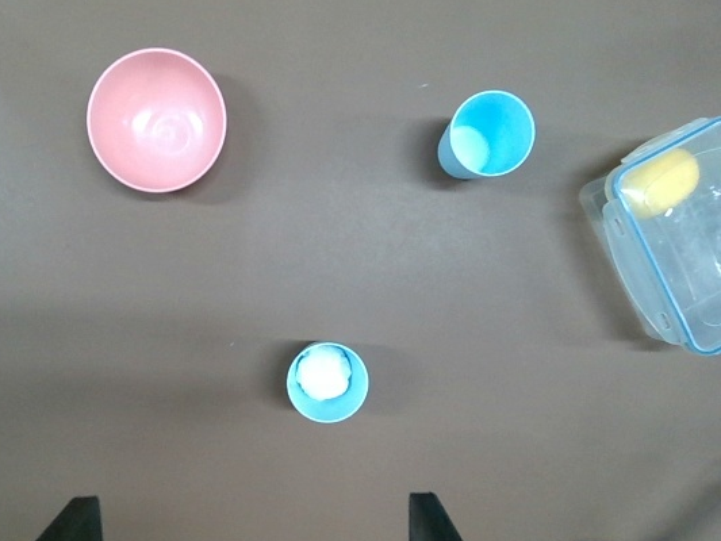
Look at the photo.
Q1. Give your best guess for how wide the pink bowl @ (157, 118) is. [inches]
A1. 5.2

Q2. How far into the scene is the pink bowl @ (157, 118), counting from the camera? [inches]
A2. 21.0

